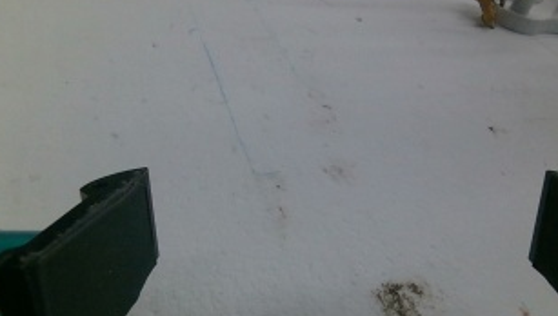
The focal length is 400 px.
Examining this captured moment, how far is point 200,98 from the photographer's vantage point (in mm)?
234

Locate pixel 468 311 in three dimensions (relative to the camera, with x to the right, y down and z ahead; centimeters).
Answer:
(8.0, 6.5, 16.0)

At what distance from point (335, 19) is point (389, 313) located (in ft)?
0.860

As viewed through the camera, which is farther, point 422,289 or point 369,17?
point 369,17

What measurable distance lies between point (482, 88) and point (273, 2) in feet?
0.616

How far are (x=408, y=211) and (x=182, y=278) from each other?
0.367 ft

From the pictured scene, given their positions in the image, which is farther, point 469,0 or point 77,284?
point 469,0

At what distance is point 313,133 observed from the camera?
22.7 centimetres

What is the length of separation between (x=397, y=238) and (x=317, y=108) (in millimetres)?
99

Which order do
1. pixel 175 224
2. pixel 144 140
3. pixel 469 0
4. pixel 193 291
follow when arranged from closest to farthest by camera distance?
pixel 193 291 < pixel 175 224 < pixel 144 140 < pixel 469 0

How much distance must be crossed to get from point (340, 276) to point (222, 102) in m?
0.124

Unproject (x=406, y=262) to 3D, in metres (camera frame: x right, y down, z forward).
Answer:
(0.057, 0.047, 0.173)

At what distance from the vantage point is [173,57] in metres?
0.261

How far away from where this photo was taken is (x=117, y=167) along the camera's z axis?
188mm

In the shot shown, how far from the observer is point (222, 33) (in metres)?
0.293

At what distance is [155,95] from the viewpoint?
23.1 centimetres

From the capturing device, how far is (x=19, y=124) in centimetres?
19.9

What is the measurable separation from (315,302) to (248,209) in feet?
0.170

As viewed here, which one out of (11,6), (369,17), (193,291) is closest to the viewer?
(193,291)

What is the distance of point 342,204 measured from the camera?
0.192m

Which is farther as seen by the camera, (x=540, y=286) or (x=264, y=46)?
(x=264, y=46)

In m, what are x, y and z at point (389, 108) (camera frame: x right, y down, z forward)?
(0.074, -0.033, 0.258)

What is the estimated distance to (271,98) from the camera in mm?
245
